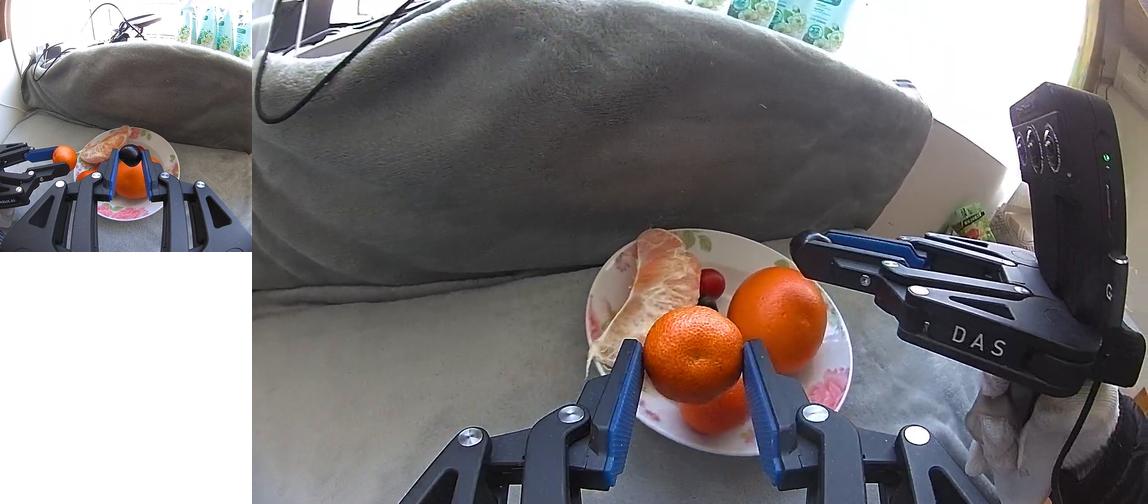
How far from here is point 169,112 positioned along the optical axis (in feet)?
0.647

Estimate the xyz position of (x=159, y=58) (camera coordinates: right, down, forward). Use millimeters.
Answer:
(46, -95, 143)

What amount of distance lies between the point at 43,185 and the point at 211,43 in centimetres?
53.5

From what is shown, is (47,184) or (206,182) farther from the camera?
(47,184)

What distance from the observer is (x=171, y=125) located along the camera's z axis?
218 mm

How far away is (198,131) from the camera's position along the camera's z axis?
202mm

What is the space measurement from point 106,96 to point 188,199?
0.202 metres

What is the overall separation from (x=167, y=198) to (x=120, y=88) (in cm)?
17.9

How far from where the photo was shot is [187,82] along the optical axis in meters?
0.149

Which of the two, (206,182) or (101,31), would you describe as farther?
(101,31)

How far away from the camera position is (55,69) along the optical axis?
0.658ft

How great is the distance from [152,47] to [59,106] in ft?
0.949

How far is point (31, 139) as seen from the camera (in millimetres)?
301

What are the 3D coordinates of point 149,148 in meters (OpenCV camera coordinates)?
(0.045, 0.043, 0.224)

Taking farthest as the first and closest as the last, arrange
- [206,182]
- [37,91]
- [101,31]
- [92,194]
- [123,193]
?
1. [101,31]
2. [37,91]
3. [206,182]
4. [123,193]
5. [92,194]

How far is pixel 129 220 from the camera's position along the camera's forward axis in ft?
0.395

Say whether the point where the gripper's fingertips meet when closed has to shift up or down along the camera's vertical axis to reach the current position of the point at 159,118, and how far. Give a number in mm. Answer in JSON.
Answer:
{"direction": "up", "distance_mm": 47}

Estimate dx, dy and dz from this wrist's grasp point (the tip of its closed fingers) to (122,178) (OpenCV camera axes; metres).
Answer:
(-0.009, 0.034, 0.011)

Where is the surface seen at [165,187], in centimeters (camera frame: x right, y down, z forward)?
(2.7, 4.2, 7.1)

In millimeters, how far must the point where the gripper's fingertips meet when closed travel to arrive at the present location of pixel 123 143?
70

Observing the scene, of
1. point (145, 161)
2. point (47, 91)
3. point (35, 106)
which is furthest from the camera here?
point (35, 106)

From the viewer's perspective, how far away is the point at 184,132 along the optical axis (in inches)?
8.53

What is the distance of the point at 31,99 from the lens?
14.49 inches

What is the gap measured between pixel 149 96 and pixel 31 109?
519mm

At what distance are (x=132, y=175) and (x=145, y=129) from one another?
11.7 cm

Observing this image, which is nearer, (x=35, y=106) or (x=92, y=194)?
(x=92, y=194)

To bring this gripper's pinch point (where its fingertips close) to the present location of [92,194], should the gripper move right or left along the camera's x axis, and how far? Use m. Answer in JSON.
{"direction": "left", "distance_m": 0.025}
